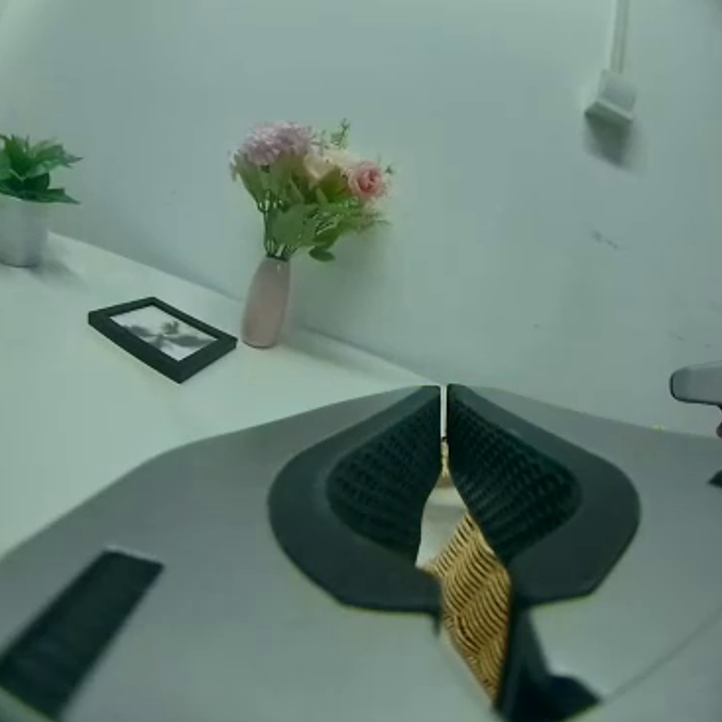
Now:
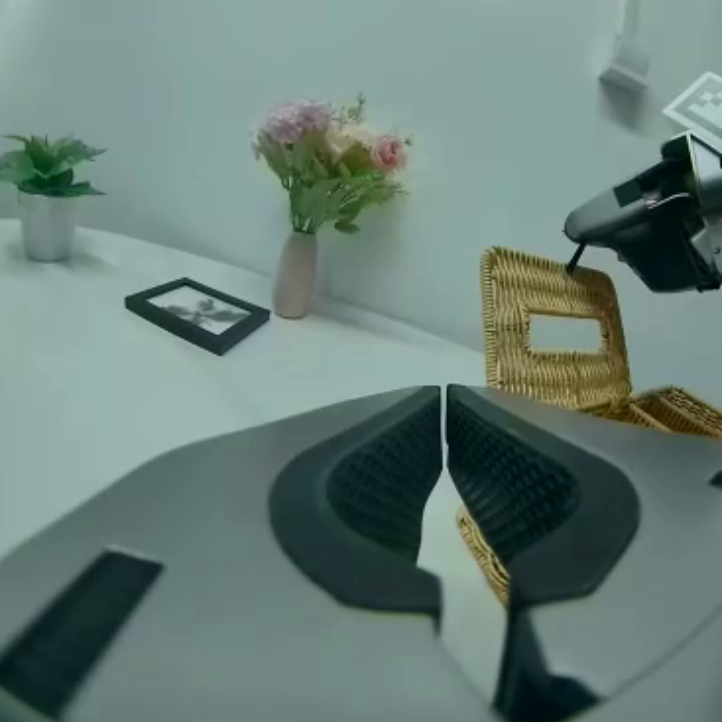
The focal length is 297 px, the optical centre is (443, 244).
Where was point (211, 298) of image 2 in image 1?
[177, 320]
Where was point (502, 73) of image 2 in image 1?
[487, 106]
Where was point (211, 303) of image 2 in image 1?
[176, 326]
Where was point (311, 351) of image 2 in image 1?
[276, 383]
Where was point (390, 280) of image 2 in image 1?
[365, 311]
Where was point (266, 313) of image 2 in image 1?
[233, 341]
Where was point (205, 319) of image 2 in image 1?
[167, 343]
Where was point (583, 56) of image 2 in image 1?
[568, 91]
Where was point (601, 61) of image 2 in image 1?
[586, 96]
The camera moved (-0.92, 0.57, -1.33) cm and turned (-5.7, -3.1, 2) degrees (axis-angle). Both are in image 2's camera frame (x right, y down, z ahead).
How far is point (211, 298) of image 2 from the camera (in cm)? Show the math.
Same point in image 1: (177, 320)
Lens distortion: too large to triangulate
Estimated depth ≈ 36.4 cm
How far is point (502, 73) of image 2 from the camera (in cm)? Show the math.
Same point in image 1: (487, 106)
Lens distortion: too large to triangulate
Estimated depth ≈ 50.6 cm
